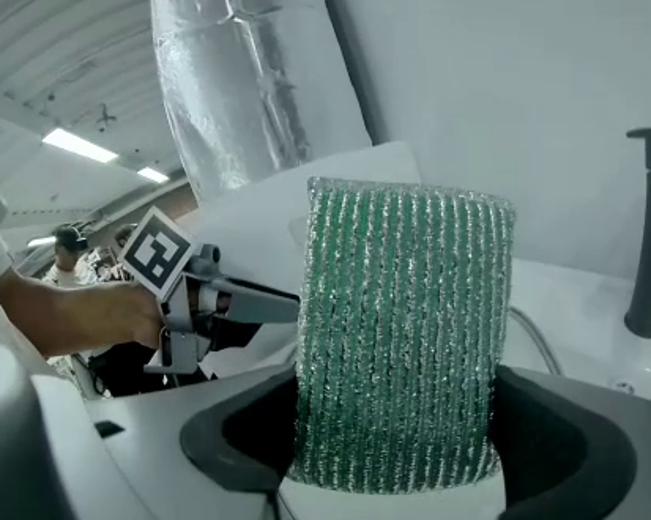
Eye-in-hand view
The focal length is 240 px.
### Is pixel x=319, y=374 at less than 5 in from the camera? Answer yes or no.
yes

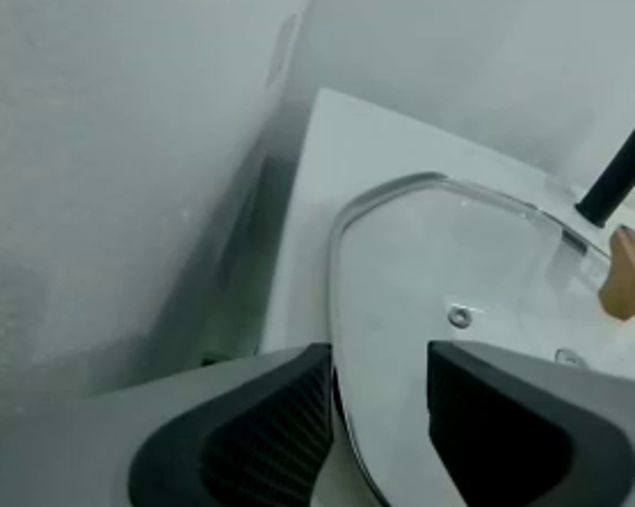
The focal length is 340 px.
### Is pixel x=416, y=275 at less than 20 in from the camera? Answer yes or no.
yes

